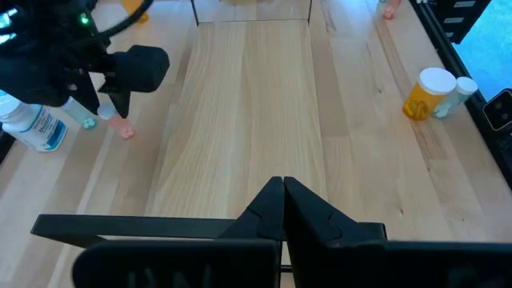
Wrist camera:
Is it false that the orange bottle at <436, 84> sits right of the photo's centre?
No.
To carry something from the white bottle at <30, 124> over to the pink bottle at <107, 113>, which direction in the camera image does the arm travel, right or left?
Right.
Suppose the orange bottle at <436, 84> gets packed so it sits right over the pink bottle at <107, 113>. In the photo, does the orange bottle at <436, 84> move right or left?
Left.
